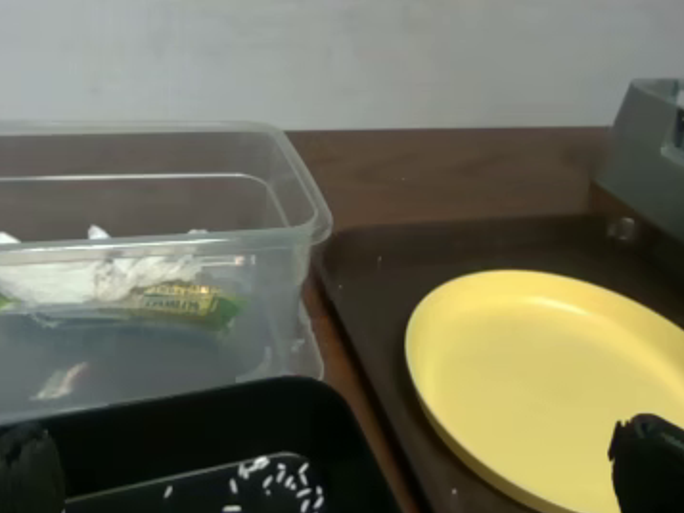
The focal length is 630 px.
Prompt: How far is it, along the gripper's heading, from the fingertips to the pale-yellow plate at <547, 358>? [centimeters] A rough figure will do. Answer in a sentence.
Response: The pale-yellow plate at <547, 358> is 23 cm ahead.

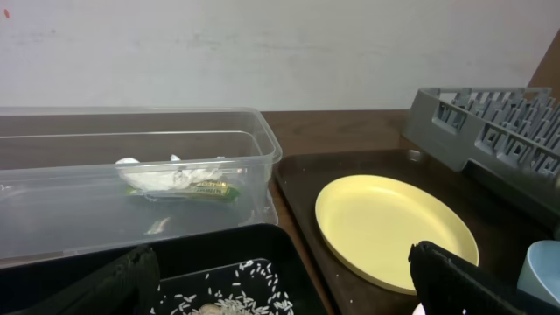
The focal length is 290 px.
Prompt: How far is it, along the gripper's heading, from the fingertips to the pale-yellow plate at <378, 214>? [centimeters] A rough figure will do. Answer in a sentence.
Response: The pale-yellow plate at <378, 214> is 23 cm ahead.

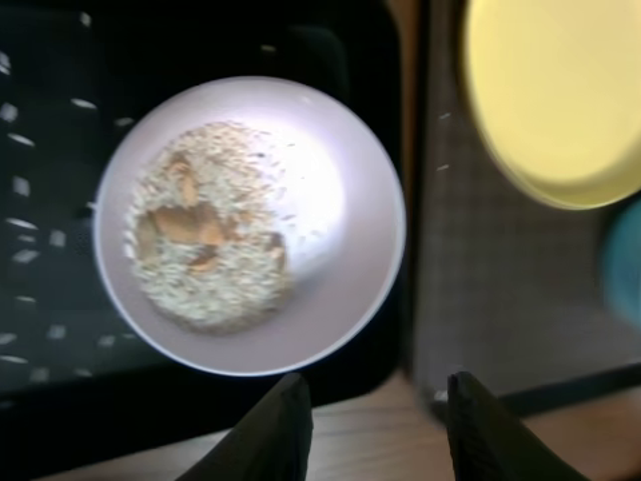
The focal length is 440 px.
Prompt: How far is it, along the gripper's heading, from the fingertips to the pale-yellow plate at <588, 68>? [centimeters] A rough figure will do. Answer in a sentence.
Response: The pale-yellow plate at <588, 68> is 22 cm ahead.

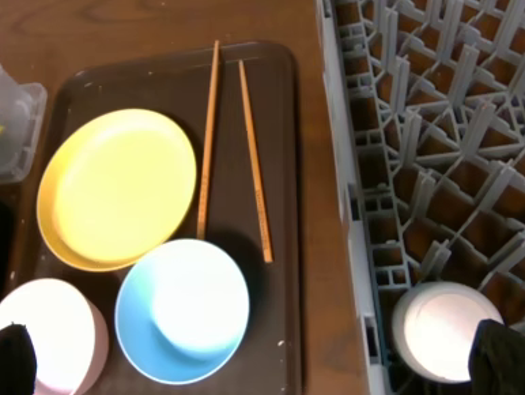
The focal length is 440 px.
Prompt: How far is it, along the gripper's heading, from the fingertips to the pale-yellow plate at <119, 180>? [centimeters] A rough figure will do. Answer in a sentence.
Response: The pale-yellow plate at <119, 180> is 38 cm ahead.

